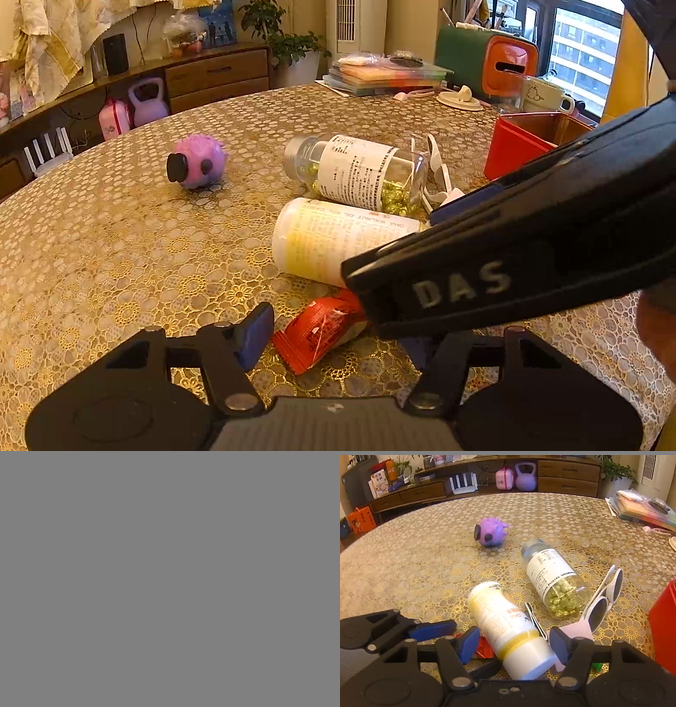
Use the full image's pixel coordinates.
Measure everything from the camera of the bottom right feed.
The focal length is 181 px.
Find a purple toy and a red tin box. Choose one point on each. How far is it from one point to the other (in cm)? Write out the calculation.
Purple toy: at (493, 535), depth ~ 28.2 cm
Red tin box: at (665, 640), depth ~ 14.4 cm
Gap in the image plane ~ 25.1 cm
Depth gap = 28.2 - 14.4 = 13.8 cm
Total distance = sqrt(gap in the image plane**2 + depth gap**2) = sqrt(25.1**2 + 13.8**2) = 28.6 cm
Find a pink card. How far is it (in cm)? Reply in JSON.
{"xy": [578, 631], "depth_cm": 15.8}
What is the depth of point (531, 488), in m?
1.34
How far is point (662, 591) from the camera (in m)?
0.22
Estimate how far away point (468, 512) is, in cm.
42.6
